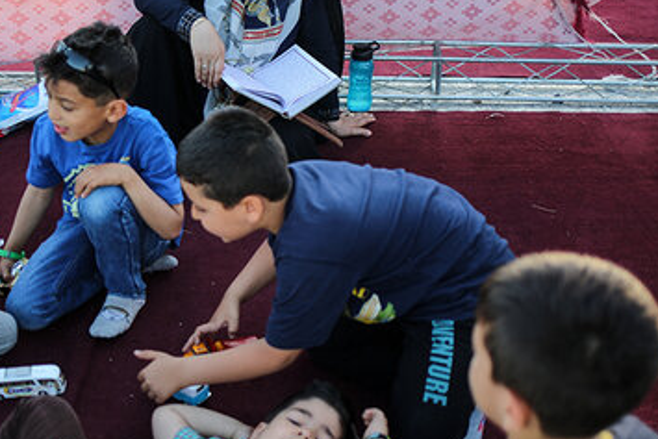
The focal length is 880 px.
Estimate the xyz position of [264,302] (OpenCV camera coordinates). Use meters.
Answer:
(-0.21, 0.27, 2.79)

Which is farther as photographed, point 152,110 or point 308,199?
point 152,110

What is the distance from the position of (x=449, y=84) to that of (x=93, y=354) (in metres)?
2.26

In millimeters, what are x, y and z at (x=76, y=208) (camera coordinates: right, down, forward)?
(-753, -34, 2573)

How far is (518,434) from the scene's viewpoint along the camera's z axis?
1.31m

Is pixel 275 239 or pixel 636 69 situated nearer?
pixel 275 239

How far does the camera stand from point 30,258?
2748 millimetres

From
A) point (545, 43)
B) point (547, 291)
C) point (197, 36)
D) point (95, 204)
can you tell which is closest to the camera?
point (547, 291)

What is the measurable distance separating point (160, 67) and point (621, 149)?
1846 mm

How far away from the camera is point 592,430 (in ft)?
4.14

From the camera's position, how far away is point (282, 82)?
326 centimetres

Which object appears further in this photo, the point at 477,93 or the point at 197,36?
the point at 477,93

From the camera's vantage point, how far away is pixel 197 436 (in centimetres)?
206

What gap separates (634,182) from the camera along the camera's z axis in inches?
134

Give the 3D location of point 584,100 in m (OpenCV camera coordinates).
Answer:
(1.11, -0.52, 3.98)

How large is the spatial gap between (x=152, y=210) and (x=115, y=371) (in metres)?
0.47

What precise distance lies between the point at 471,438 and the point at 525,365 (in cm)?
106

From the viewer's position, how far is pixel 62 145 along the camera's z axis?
8.33 ft

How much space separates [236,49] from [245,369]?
1.61 metres

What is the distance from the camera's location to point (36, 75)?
3.84m

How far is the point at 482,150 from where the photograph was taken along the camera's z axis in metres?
3.60

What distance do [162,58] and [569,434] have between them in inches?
94.0

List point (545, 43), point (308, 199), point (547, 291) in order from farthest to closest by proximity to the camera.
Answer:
point (545, 43) > point (308, 199) > point (547, 291)
